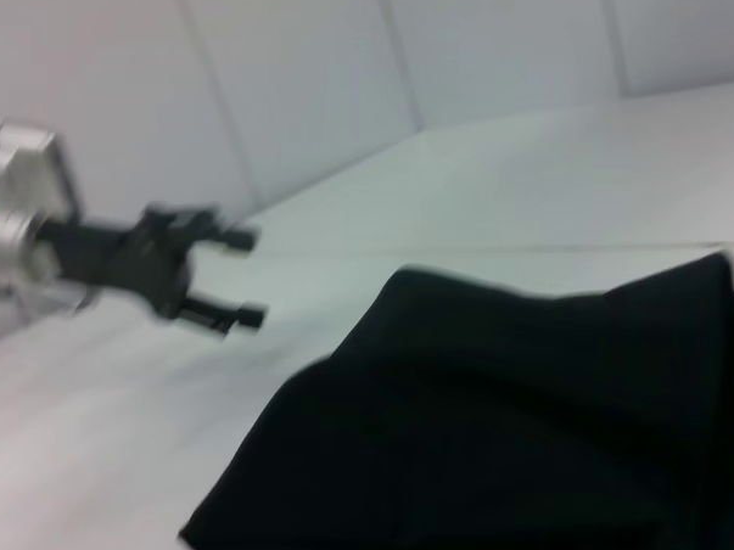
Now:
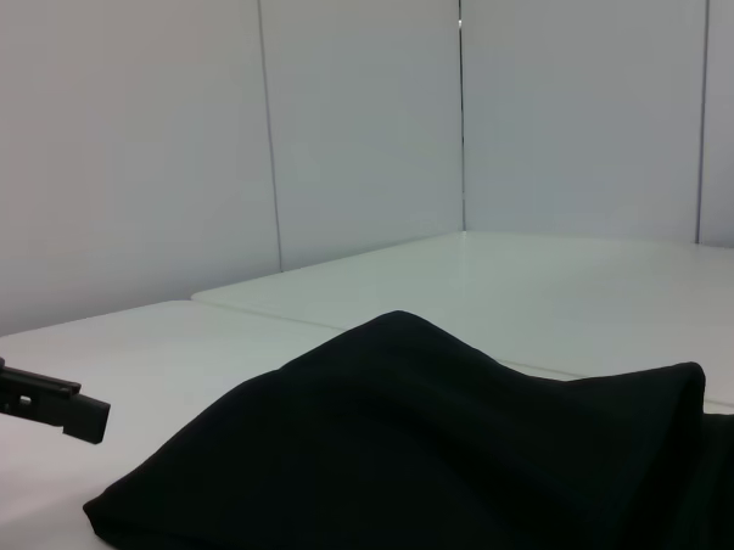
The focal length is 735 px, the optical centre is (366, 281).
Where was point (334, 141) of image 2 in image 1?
[280, 78]
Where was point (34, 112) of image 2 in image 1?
[8, 123]
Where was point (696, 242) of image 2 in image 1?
[627, 95]
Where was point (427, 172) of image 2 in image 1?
[375, 83]
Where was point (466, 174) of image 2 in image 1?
[412, 76]
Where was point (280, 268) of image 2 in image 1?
[259, 204]
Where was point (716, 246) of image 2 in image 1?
[645, 94]
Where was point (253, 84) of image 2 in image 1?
[193, 45]
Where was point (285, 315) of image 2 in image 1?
[270, 251]
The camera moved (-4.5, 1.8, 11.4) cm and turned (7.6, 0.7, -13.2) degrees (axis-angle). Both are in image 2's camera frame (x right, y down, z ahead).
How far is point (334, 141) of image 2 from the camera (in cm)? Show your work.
In image 1: (280, 78)
Lens distortion: small
With the camera's turn undone = (280, 78) rotated by (-7.6, -0.7, 13.2) degrees = (310, 164)
Parallax in x = 310 - 334 = -24 px
Pixels from centre = 310 - 366 = -56 px
Depth = (focal length * move right - pixels from centre * move ahead) / parallax = (735 * (-4.5) - (-56) * 11.4) / (-24) = (-3307.5 - (-638.4)) / (-24) = -2669.1 / (-24) = 111.2 cm
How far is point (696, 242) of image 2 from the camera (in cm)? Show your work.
In image 1: (627, 95)
Lens distortion: small
With the camera's turn undone = (627, 95) rotated by (-7.6, -0.7, 13.2) degrees = (636, 257)
Parallax in x = 636 - 696 = -60 px
Pixels from centre = 636 - 366 = 270 px
Depth = (focal length * move right - pixels from centre * move ahead) / parallax = (735 * (-4.5) - 270 * 11.4) / (-60) = (-3307.5 - 3078) / (-60) = -6385.5 / (-60) = 106.4 cm
